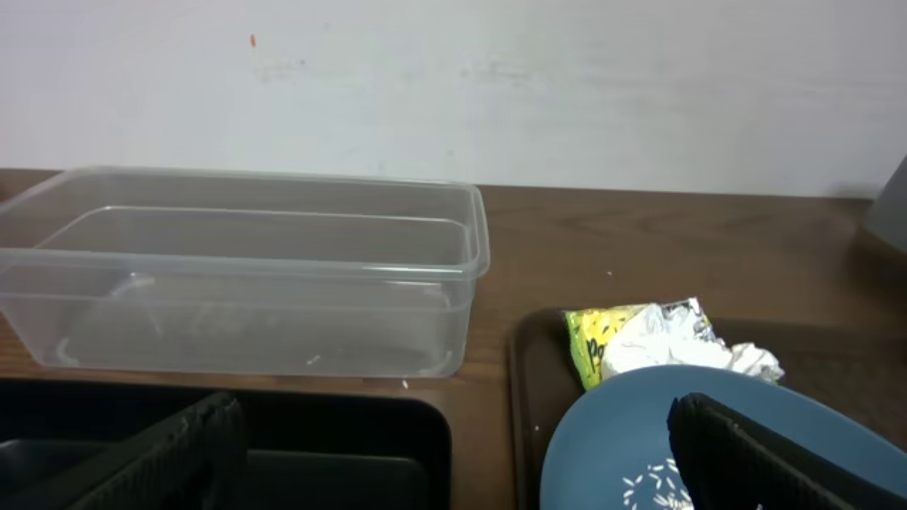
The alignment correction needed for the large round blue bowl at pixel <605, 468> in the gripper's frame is 3.3 inches right and 5.7 inches down.
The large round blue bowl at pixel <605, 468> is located 7.7 inches from the end effector's fingertips.
